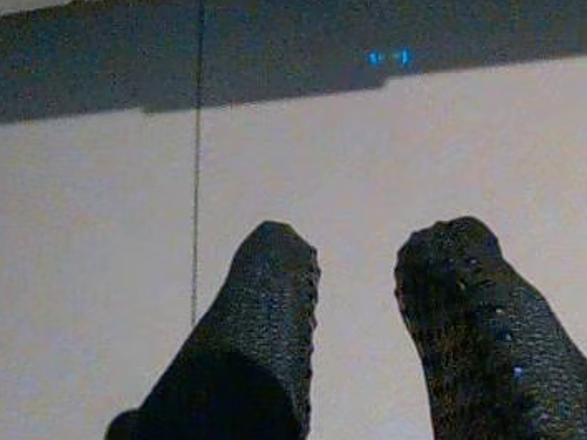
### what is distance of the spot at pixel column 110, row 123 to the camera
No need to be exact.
76 centimeters

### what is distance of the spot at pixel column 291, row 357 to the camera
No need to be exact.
7 centimeters

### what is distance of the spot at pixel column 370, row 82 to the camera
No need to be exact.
69 centimeters

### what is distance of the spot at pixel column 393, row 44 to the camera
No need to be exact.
69 centimeters

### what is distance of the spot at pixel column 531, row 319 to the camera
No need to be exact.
7 centimeters

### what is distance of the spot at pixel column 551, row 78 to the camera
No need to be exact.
65 centimeters

